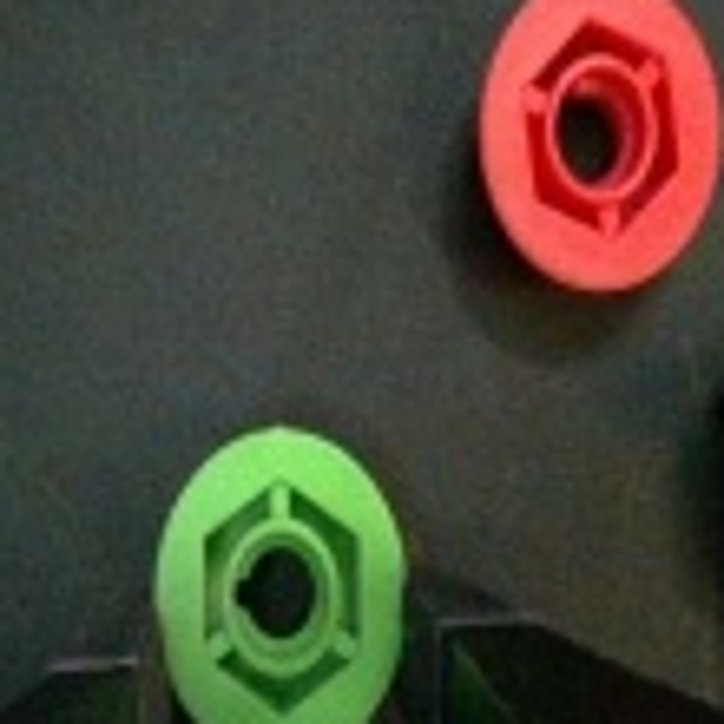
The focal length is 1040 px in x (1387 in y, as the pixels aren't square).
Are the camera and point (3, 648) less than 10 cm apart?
no
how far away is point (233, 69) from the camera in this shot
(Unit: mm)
approx. 155 mm
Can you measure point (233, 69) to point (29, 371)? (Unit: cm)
approx. 4.5 cm
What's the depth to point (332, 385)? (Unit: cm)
approx. 15.4 cm
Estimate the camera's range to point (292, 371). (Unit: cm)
approx. 15.4 cm
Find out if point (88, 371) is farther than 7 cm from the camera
yes
